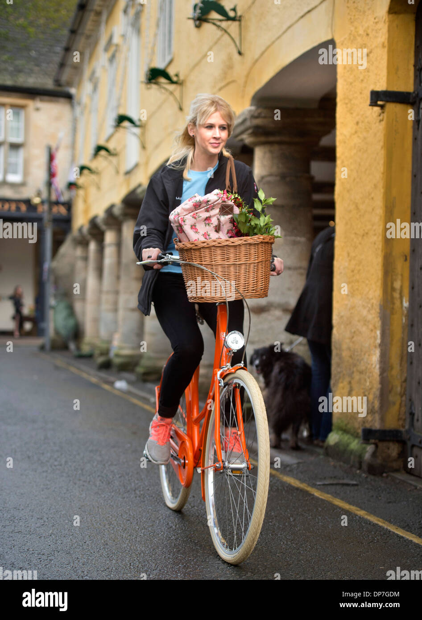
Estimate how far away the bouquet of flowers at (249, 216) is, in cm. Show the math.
Endpoints: (224, 199), (275, 199)
Actual size: about 23.8 cm
Size in the image = 275 - 224 = 51 px
Focal length: about 760 px
Distance from the camera = focal length * actual size / size in the image = 760 * 23.8 / 51 = 354.7 cm
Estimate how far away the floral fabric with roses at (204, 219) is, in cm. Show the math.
Endpoints: (170, 213), (238, 213)
Actual size: about 32.0 cm
Size in the image = 238 - 170 = 68 px
Distance from the camera = focal length * actual size / size in the image = 760 * 32.0 / 68 = 357.6 cm
